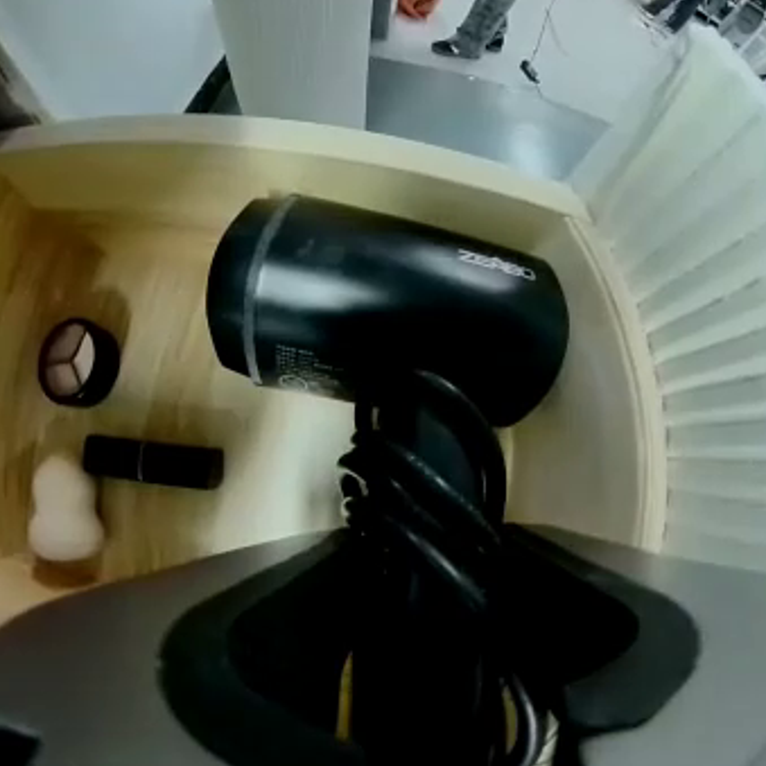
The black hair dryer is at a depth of 10.7 cm.
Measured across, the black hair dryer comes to 5.4 cm.
